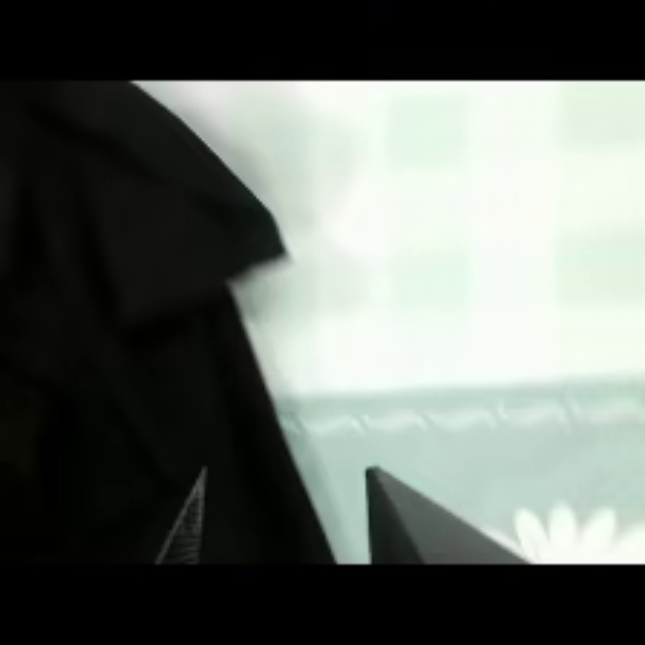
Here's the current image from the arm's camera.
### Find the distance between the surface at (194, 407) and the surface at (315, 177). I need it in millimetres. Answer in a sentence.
I get 143 mm.

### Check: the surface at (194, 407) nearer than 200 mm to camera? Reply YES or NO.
NO

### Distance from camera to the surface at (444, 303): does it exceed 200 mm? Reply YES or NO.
YES

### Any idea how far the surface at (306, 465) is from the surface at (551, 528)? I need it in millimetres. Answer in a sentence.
I get 139 mm.

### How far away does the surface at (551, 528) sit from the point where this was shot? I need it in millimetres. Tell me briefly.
Roughly 362 mm.

